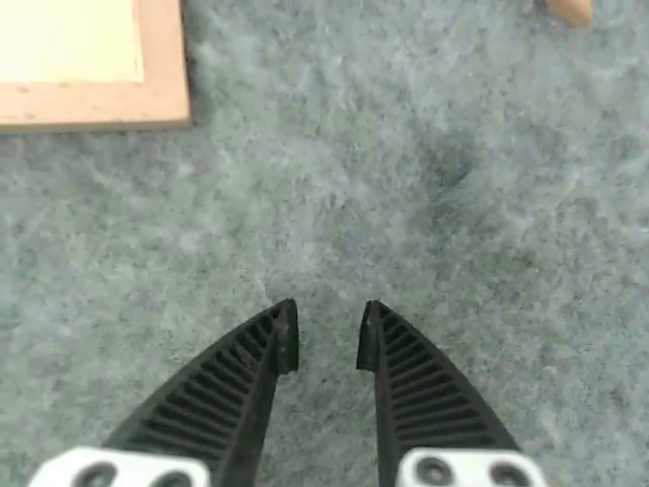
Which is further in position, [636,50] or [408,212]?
[636,50]

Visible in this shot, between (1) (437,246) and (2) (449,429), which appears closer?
(2) (449,429)

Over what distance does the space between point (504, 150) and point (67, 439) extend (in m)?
0.158

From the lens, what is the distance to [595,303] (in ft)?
0.558

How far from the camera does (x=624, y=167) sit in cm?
17.3

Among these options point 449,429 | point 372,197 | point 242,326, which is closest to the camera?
point 449,429

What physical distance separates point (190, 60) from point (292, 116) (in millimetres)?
32

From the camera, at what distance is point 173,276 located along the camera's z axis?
5.06 inches

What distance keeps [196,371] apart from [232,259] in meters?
0.042

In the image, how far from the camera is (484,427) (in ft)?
0.278

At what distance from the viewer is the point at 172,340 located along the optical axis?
0.129 metres

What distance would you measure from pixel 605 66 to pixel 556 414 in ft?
0.420

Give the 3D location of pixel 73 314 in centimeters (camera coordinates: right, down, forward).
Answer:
(-6.5, 2.0, 12.2)

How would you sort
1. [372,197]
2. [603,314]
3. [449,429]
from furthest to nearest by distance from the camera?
[603,314], [372,197], [449,429]

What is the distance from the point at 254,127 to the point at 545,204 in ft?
0.343

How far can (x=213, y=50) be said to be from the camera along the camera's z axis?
0.429ft

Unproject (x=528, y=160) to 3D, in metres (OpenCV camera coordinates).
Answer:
(0.073, -0.027, 0.161)

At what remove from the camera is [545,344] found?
164 millimetres

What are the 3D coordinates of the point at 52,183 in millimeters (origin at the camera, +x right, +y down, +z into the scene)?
(-69, -14, 120)

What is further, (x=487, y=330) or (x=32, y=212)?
(x=487, y=330)

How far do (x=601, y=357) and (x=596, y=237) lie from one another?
44mm

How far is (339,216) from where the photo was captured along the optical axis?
14.2 cm

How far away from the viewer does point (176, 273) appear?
0.423 ft
